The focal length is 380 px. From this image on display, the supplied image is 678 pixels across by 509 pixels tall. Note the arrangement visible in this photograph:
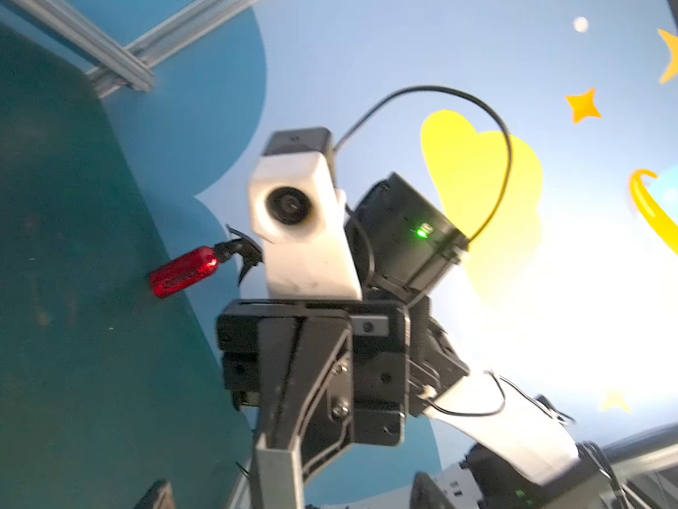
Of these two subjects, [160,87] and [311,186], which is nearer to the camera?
[311,186]

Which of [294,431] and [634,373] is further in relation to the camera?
[634,373]

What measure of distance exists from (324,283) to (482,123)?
1.909 ft

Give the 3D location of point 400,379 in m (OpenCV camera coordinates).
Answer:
(0.031, 0.063, 0.207)

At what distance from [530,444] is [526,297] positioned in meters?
0.347

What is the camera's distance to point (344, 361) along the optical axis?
0.179 m

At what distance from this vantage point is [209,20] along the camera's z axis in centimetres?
63.0

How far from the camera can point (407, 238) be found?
0.252 m

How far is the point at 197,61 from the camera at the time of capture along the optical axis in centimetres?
64.0

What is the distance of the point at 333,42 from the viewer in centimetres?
64.8

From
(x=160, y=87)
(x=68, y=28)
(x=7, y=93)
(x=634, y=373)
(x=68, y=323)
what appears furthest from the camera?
(x=634, y=373)

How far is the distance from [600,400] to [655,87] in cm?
49.3

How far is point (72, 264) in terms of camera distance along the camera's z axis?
0.404 m

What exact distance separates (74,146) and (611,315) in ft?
2.926

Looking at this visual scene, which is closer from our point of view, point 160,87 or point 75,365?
point 75,365

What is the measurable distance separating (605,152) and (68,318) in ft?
2.673

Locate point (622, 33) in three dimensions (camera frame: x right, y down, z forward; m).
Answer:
(0.443, -0.327, 0.671)

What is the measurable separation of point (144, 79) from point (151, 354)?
438 mm

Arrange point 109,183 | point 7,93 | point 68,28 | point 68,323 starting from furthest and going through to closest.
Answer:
point 109,183 → point 68,28 → point 7,93 → point 68,323

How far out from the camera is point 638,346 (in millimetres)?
718

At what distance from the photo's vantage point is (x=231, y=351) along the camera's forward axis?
0.683ft

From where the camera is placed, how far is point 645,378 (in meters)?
0.723

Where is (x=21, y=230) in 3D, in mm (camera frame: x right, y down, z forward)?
(-329, -23, 355)
